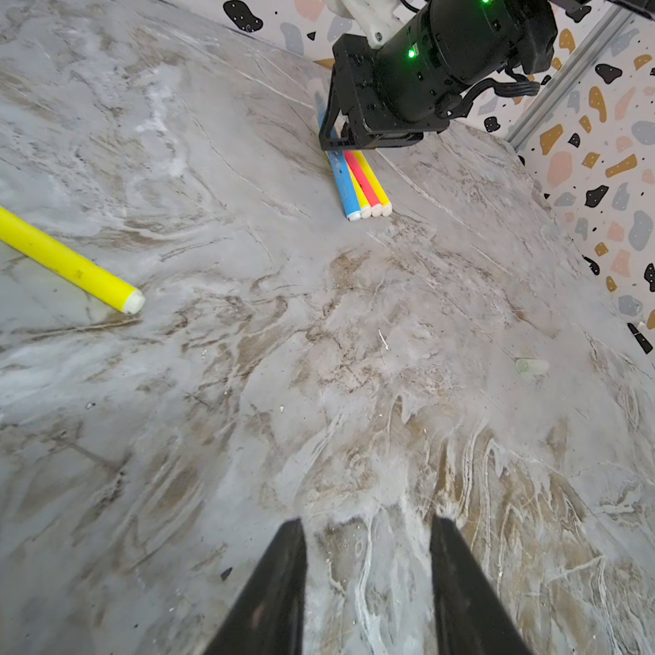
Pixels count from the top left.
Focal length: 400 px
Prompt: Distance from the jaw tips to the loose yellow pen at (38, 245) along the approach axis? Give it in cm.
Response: 16 cm

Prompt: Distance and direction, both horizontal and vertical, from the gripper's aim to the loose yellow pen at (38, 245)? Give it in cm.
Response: left: 18 cm and up: 2 cm

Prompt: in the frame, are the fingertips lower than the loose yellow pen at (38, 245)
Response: yes

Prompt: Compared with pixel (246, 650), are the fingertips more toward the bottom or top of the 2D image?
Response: top

